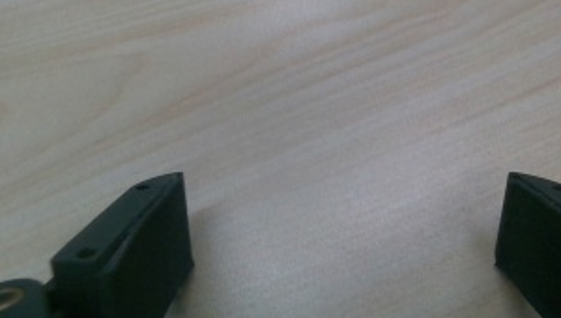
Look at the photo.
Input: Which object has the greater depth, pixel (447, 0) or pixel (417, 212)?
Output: Pixel (447, 0).
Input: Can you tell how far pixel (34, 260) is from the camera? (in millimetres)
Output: ~110 mm.
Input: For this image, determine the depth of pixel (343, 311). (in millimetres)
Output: ~100 mm.
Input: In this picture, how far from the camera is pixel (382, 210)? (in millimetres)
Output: ~111 mm.
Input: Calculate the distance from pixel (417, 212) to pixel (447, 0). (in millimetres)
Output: ~82 mm.
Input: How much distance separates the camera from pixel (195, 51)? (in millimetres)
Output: ~137 mm.
